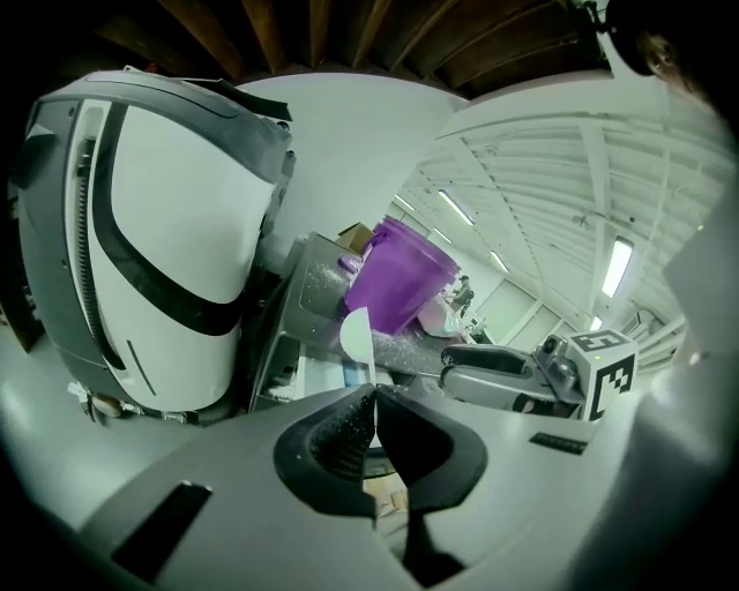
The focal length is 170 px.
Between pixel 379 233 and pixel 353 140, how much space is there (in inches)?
52.31

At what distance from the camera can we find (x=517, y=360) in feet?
0.496

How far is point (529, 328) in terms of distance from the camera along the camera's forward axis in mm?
4091

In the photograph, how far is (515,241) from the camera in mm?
2987

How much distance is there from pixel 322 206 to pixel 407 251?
129.9cm

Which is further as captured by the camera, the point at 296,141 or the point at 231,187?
the point at 296,141

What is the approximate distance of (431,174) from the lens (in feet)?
10.065

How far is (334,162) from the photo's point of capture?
3.584 ft

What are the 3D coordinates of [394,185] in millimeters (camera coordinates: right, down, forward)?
(195, -980, 1362)

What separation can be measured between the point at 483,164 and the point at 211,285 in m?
3.021

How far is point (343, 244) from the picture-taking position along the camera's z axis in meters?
1.003

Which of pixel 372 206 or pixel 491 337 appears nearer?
pixel 372 206

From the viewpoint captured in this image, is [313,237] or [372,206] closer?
[313,237]

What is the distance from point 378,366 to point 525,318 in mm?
6101

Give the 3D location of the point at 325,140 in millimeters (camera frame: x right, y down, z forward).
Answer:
(-334, -1129, 978)

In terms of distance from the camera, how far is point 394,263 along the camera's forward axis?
0.245 metres

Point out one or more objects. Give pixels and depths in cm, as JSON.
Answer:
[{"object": "white scoop", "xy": [357, 336], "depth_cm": 14.0}, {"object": "bucket", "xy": [397, 289], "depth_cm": 25.5}]

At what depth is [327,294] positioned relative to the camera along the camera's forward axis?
29.5 cm
